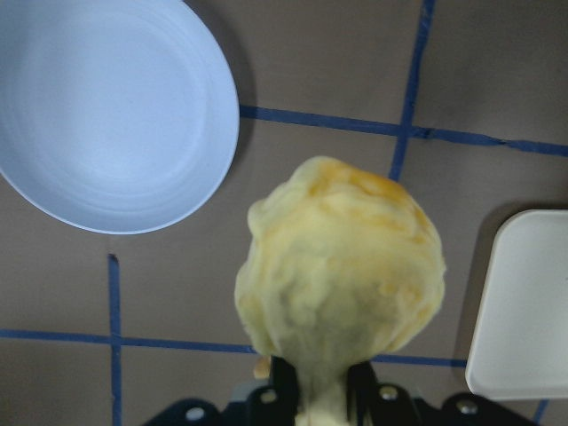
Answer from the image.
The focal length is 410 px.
Query: Camera distance of pixel (406, 55)?
Result: 13.3 inches
Query: Quick check: how far is pixel (319, 318) from pixel (132, 122)?
Result: 10.5 inches
Query: Is pixel (519, 30) located more distant from the camera compared to pixel (280, 385)? Yes or no?
Result: yes
Query: Looking at this photo, is pixel (27, 148) or pixel (319, 318) farther from where the picture was taken?
Result: pixel (27, 148)
Query: Where along the depth axis is pixel (211, 43), counting from the camera?
Result: 11.9 inches
Query: How far do you reckon pixel (211, 43) is from pixel (27, 148)?
Result: 6.8 inches
Query: distance camera pixel (132, 122)
Result: 13.3 inches
